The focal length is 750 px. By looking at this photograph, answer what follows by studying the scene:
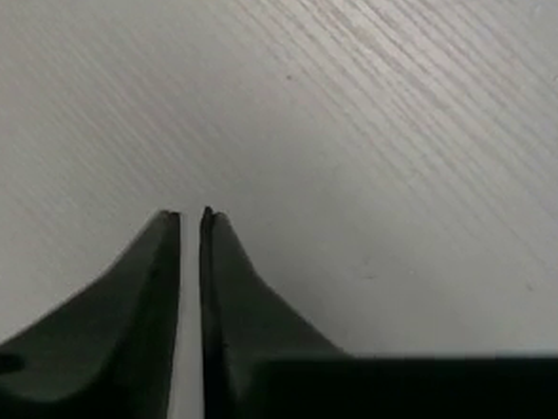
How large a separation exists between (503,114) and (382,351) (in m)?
0.097

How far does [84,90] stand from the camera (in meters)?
0.279

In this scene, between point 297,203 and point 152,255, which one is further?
point 297,203

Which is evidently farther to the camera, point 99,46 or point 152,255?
point 99,46

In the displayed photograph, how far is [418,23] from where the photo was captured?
10.52 inches

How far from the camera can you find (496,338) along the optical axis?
28.1cm

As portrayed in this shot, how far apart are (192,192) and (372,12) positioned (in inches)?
3.71

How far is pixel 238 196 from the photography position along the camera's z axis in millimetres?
280

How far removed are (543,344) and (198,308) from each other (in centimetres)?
12.7

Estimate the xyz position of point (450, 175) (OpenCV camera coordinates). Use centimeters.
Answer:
(6.2, -1.3, 27.4)

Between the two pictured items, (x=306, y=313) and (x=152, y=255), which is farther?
(x=306, y=313)

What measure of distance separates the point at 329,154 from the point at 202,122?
0.049m

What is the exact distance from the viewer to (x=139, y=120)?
0.279 m

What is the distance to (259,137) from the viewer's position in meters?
0.277

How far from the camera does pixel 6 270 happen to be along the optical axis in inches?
11.45

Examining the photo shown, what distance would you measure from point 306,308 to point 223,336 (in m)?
0.200

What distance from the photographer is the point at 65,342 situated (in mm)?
82

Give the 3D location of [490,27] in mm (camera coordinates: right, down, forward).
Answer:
(75, -65, 266)

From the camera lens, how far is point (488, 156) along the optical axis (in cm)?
27.2

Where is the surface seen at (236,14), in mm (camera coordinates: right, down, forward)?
(-16, -73, 271)
